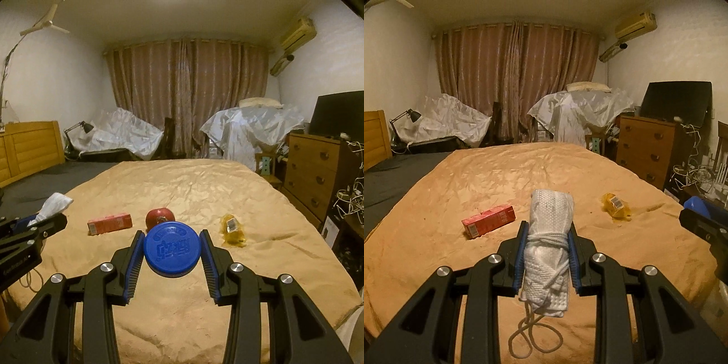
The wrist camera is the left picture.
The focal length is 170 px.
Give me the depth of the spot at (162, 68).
2.27 meters, roughly.
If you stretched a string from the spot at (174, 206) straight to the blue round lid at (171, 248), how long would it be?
I get 0.51 meters.
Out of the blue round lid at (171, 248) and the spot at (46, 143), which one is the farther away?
The spot at (46, 143).
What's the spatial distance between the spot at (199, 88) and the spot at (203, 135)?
The distance is about 0.77 meters.
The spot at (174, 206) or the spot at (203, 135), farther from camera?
The more distant is the spot at (203, 135).
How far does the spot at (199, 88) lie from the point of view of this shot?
Close to 2.33 meters.
